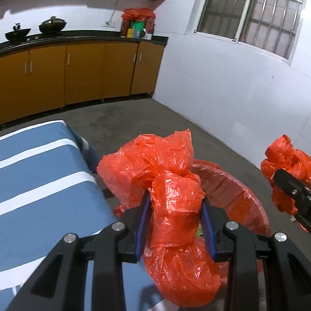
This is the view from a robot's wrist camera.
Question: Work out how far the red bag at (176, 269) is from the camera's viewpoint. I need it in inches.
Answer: 3.2

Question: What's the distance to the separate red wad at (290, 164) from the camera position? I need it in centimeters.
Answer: 13.8

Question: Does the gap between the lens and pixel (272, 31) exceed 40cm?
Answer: yes

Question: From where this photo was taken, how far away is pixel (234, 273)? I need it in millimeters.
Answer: 44

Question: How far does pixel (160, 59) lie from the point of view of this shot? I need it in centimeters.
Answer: 181.5

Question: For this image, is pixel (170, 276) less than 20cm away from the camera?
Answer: yes

